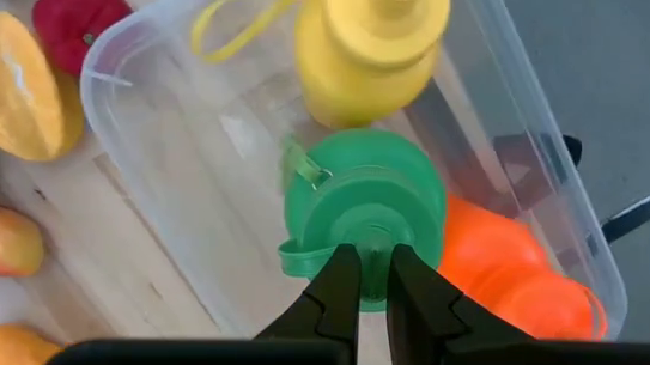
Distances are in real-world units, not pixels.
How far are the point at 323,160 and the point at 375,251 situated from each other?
0.051 meters

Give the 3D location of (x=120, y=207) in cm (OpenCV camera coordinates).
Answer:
(-17.2, 2.1, 33.0)

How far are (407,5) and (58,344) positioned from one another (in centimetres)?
39.1

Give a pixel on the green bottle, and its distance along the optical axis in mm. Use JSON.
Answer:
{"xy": [365, 212], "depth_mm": 120}

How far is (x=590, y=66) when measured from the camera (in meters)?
1.234

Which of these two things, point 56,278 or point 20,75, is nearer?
point 20,75

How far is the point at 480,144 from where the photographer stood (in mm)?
334

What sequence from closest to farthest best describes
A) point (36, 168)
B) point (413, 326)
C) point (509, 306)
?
point (413, 326) → point (509, 306) → point (36, 168)

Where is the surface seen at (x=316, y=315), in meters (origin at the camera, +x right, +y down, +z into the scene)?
(-0.001, 0.023, 0.066)

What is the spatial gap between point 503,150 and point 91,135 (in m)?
0.347

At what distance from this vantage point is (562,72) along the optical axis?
4.058ft

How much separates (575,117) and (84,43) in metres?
1.397

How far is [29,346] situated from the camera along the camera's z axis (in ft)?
1.016

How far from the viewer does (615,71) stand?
4.059 ft

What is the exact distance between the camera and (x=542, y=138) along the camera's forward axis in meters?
0.190

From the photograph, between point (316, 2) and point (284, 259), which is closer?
point (284, 259)

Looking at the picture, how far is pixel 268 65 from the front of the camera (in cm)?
32.2

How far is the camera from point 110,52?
172mm
